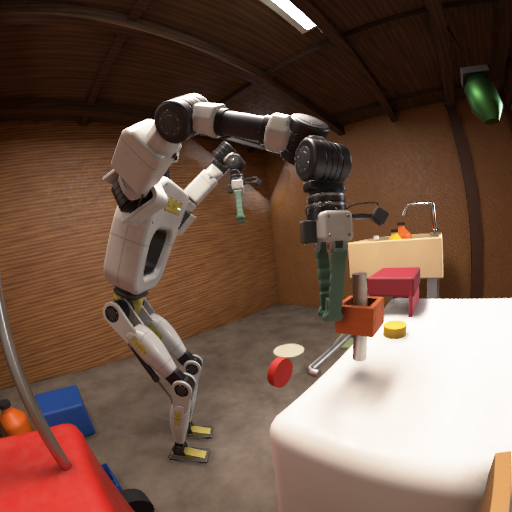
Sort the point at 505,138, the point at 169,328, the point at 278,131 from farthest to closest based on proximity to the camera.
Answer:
the point at 505,138 → the point at 169,328 → the point at 278,131

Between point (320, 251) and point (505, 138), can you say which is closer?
point (320, 251)

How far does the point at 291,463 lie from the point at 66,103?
9.019 ft

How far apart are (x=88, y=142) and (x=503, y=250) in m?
4.801

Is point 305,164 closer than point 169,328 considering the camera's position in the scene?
Yes

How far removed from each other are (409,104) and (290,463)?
348.0 centimetres

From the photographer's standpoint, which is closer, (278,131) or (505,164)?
(278,131)

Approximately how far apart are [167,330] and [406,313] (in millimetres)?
1033

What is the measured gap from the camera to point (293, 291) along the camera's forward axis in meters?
4.008

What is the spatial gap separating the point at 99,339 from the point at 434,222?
332.7 cm

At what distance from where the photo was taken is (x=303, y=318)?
3282mm

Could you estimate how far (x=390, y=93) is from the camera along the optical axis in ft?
6.760

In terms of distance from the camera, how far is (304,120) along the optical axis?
0.377 meters

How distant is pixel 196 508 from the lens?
2.118ft

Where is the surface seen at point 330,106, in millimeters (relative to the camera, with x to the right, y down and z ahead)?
(894, -1794, 2484)

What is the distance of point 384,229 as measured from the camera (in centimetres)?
287.5

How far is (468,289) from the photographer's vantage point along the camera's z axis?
215.3cm

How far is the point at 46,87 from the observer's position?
3.912ft

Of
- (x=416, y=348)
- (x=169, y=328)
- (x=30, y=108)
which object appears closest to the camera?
(x=416, y=348)

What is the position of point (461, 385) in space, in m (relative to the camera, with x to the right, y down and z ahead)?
(0.336, 0.212, 0.262)

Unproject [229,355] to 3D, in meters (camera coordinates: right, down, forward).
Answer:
(-0.269, 1.012, 2.353)

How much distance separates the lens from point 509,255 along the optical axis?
174.5 centimetres

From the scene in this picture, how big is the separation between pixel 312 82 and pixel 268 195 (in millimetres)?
2285
